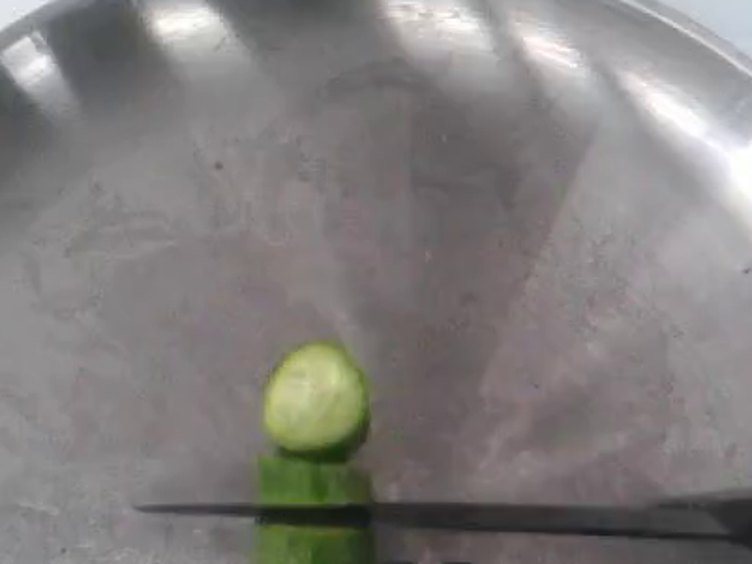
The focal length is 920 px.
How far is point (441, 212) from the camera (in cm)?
19.2
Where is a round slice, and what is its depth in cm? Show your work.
Position in the image: (315, 394)
Edge pixels: (263, 399), (368, 399)
Size in pixels = 368 - 263 = 105 px
True size ≈ 1.9 cm
Depth = focal length × true size / size in pixels = 920 × 1.9 / 105 = 16.6 cm
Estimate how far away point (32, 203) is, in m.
0.179
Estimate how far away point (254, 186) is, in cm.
18.7
